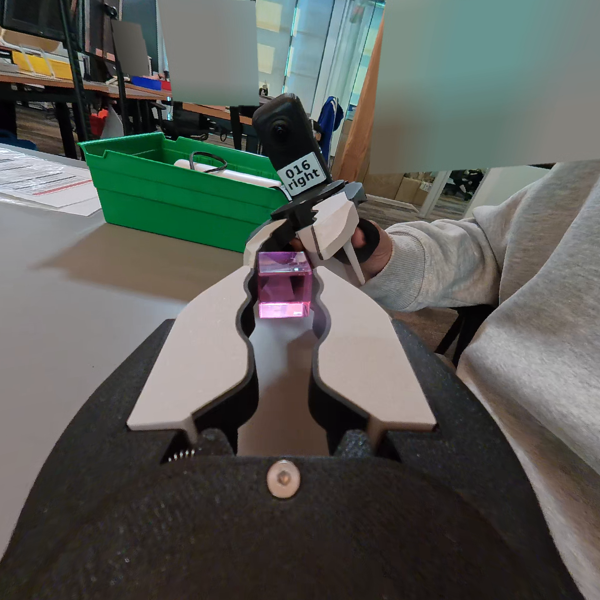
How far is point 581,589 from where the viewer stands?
0.503 ft

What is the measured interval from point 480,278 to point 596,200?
140 mm

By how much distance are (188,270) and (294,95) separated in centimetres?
21.8

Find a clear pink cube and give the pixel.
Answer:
(284, 285)

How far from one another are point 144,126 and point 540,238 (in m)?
4.55

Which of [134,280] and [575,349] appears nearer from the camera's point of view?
[575,349]

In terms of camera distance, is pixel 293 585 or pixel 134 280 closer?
pixel 293 585

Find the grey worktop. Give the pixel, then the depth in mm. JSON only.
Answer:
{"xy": [45, 316], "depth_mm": 231}

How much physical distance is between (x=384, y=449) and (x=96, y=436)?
0.06m

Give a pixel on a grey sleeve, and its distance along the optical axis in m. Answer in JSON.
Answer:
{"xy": [435, 258], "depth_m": 0.316}

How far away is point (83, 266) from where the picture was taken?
0.29 metres

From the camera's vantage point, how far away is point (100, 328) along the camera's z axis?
0.771 ft

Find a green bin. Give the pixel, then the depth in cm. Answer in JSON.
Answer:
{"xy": [171, 190], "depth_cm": 34.1}

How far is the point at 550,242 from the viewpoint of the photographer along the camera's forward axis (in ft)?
0.83

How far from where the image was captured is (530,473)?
192 millimetres

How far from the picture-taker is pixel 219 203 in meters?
0.35

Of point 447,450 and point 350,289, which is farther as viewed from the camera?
point 350,289

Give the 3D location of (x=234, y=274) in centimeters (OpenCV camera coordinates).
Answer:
(-2.8, -1.2, 11.5)

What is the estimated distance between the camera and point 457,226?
0.35 meters

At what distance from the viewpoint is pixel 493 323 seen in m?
0.28

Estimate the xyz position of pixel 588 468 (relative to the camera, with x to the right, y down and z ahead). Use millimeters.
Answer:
(163, 94, 172)

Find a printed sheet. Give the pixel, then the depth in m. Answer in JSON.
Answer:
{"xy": [20, 179], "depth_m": 0.431}
